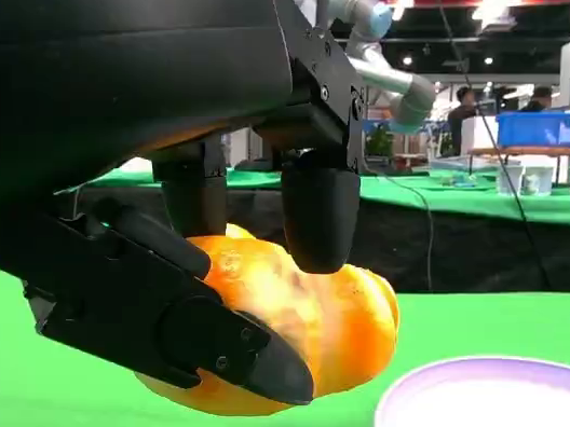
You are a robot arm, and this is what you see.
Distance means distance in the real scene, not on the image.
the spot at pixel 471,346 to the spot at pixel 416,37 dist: 6.31 meters
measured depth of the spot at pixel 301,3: 1.70 meters
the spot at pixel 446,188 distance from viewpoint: 0.90 meters
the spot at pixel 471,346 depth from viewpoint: 0.37 meters
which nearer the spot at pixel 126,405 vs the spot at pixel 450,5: the spot at pixel 126,405
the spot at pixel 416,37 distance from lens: 5.88 meters
